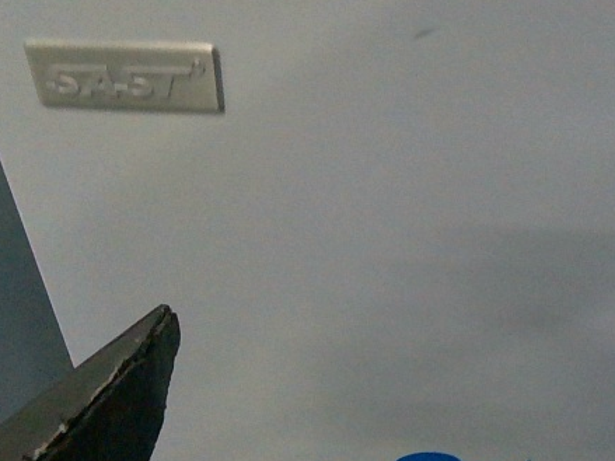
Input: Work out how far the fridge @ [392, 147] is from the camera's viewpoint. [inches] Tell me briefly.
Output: The camera sees the fridge @ [392, 147] at a depth of 8.4 in.
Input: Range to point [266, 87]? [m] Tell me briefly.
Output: Along the camera's viewing axis, point [266, 87] is 0.210 m out.
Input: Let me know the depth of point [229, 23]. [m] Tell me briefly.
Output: Relative to the camera, point [229, 23] sits at a depth of 0.202 m.
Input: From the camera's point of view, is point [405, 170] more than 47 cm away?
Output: No.
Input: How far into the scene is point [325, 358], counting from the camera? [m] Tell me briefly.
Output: From the viewpoint of this photo, point [325, 358] is 0.272 m away.
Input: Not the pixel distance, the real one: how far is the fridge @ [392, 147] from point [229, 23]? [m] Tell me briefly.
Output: The Euclidean distance from the fridge @ [392, 147] to point [229, 23] measures 0.076 m.
